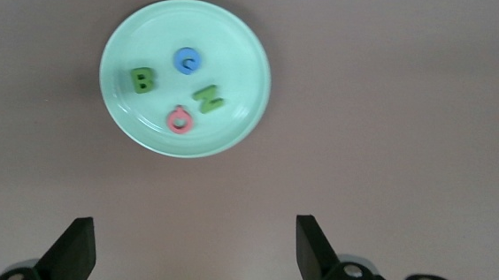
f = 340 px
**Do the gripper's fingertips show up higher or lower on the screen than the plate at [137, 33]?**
lower

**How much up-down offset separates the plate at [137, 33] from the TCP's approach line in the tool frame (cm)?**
10.7 up

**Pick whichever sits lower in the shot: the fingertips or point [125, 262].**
point [125, 262]

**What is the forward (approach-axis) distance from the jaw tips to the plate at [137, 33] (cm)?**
25.0

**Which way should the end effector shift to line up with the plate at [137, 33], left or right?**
left

